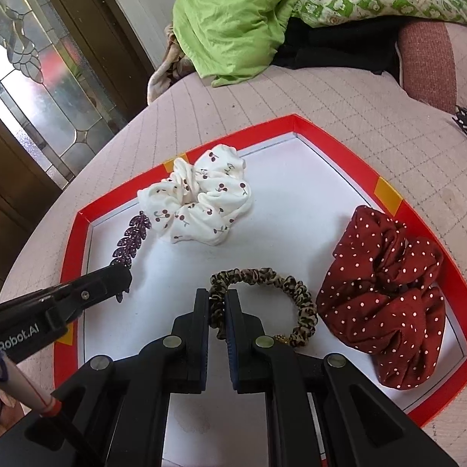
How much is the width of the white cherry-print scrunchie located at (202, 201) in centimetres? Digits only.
7.7
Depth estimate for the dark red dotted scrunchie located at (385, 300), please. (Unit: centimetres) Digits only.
8.3
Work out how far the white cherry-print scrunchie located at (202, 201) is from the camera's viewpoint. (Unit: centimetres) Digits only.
16.3
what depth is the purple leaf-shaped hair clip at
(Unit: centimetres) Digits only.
16.5
